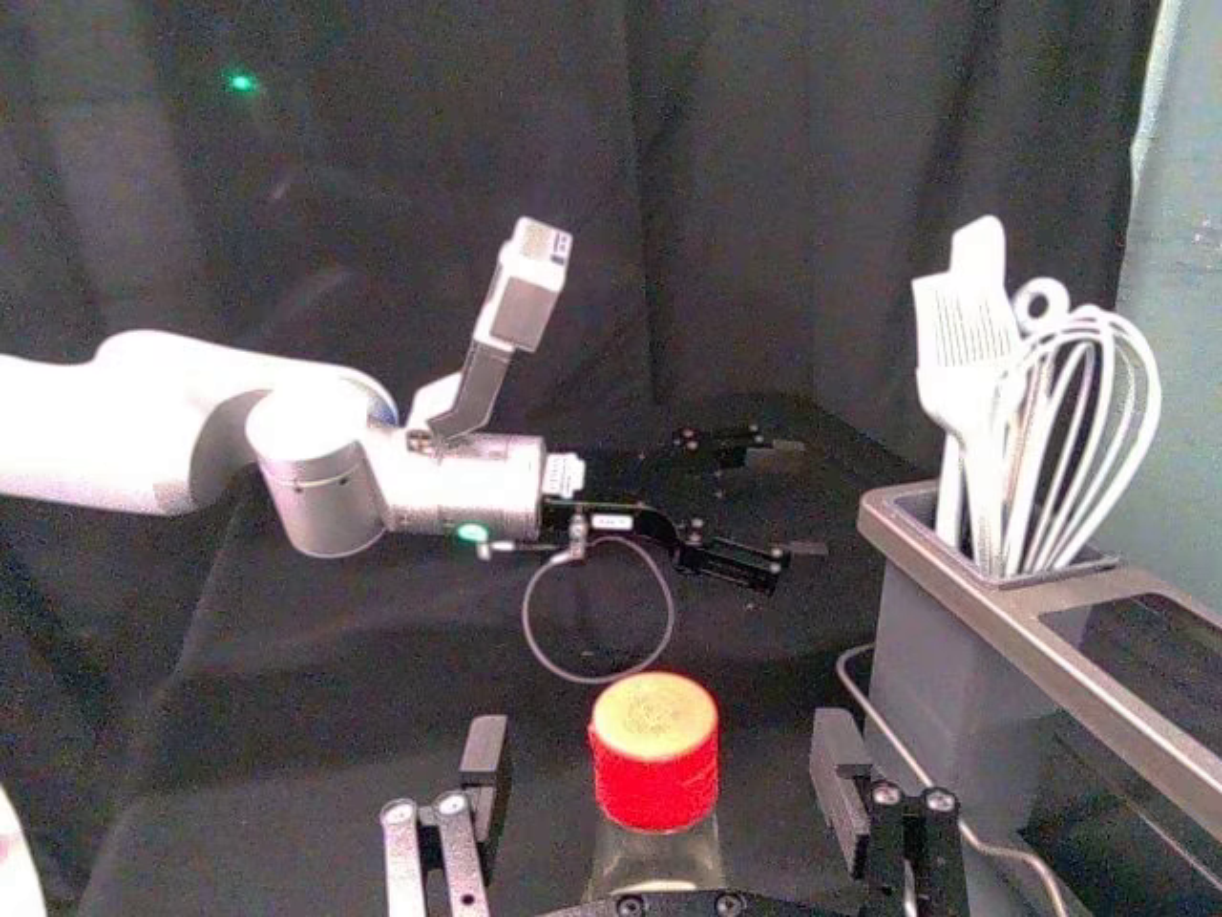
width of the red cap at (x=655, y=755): 2.8 centimetres
